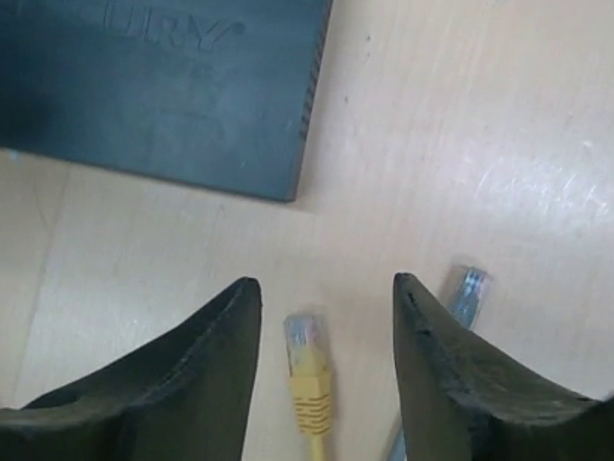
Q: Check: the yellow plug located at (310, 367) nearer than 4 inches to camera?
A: no
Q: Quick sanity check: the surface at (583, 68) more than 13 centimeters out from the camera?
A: yes
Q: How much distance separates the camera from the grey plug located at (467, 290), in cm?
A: approx. 20.4 centimeters
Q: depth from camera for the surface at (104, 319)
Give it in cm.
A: approx. 22.9 centimeters
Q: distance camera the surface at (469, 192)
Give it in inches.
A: approx. 8.4 inches
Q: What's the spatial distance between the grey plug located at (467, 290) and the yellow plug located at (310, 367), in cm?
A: approx. 6.2 centimeters
